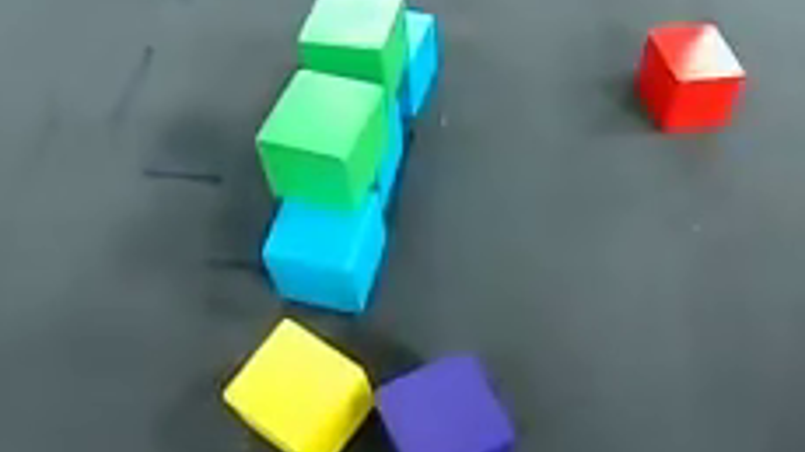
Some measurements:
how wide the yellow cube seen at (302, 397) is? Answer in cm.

3.6 cm

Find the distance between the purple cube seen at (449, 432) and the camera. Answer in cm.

19.8 cm

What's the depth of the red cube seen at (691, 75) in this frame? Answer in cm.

25.5 cm

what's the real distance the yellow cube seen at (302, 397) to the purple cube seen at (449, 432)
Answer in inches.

1.7 in

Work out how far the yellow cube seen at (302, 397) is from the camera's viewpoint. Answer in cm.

20.2 cm

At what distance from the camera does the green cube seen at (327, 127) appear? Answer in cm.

20.8 cm

